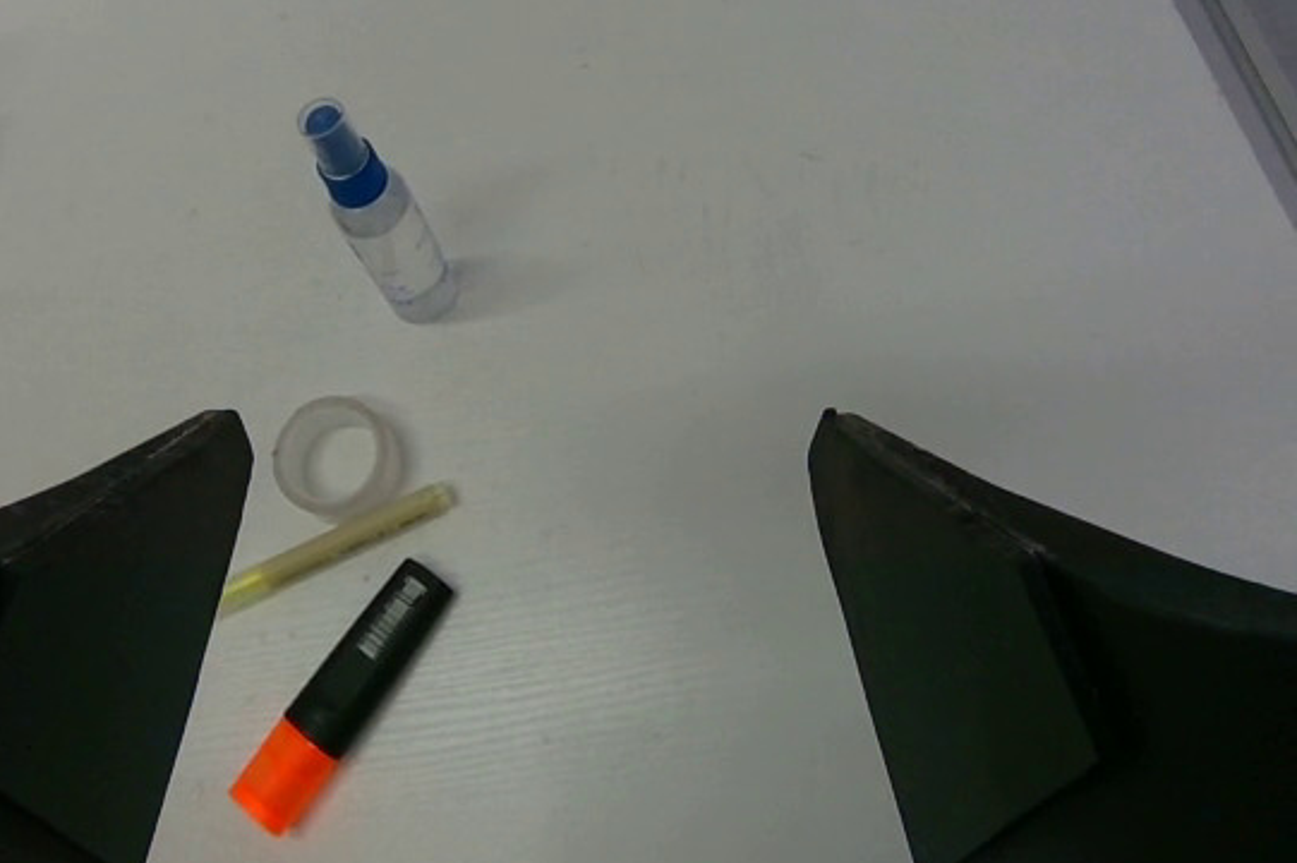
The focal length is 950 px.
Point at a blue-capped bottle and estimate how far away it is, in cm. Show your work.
Location: (382, 226)
Endpoints: (342, 228), (409, 191)
Size in pixels = sqrt((409 - 342)^2 + (228 - 191)^2) = 77 px
Real size ≈ 2.9 cm
Distance from the camera = focal length * real size / size in pixels = 950 * 2.9 / 77 = 35.8 cm
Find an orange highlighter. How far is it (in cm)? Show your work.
Location: (363, 670)
Endpoints: (314, 676), (371, 715)
Size in pixels = sqrt((371 - 314)^2 + (715 - 676)^2) = 69 px
Real size ≈ 2.6 cm
Distance from the camera = focal length * real size / size in pixels = 950 * 2.6 / 69 = 35.8 cm
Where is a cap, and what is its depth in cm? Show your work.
Location: (286, 773)
Endpoints: (254, 819), (310, 741)
Size in pixels = sqrt((310 - 254)^2 + (819 - 741)^2) = 96 px
Real size ≈ 3.2 cm
Distance from the camera = focal length * real size / size in pixels = 950 * 3.2 / 96 = 31.7 cm
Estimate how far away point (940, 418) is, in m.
0.366
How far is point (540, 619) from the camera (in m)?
0.358
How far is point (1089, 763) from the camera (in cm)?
7.3
